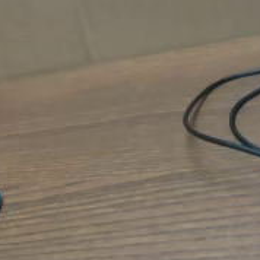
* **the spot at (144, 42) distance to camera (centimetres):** 61.9
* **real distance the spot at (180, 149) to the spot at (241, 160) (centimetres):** 5.5
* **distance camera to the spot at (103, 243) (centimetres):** 36.2
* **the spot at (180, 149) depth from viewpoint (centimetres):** 43.6
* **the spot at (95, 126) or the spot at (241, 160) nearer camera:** spot at (241, 160)
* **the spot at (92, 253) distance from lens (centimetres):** 35.5
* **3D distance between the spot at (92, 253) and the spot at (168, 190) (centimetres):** 8.1
